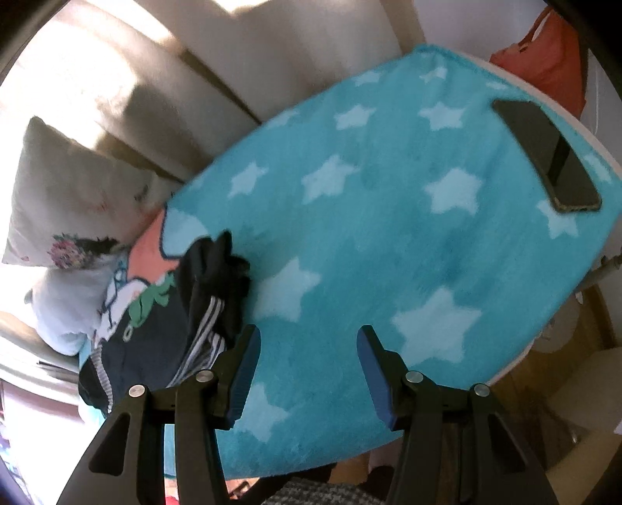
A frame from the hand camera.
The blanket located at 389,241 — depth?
Along the camera's viewing axis, the blanket located at 389,241 is 0.169 m out.
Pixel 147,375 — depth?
Along the camera's viewing axis, pixel 147,375 is 0.215 m out.
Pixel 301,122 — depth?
Along the camera's viewing axis, pixel 301,122 is 0.277 m out.
